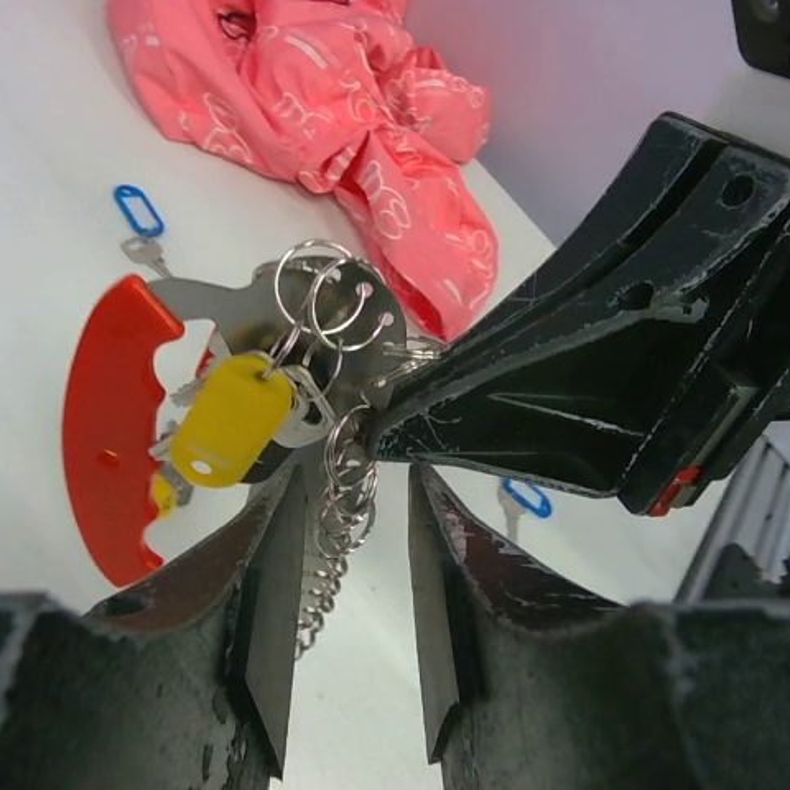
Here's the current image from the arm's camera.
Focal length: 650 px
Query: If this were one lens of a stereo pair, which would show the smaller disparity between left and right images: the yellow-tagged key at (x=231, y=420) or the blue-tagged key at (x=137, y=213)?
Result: the blue-tagged key
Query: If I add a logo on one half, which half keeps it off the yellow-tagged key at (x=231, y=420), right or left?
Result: right
